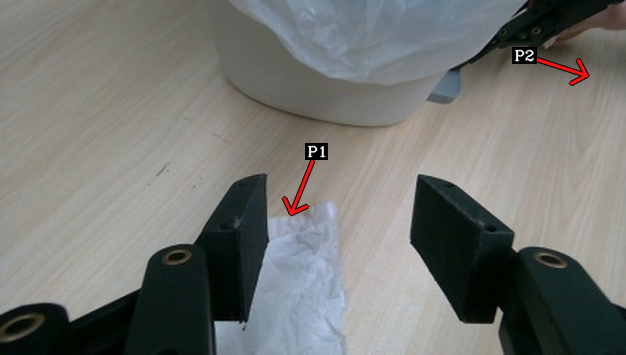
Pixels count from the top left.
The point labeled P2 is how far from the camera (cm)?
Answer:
32.6 cm
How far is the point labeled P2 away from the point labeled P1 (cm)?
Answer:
33.8 cm
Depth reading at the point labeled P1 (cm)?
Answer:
22.4 cm
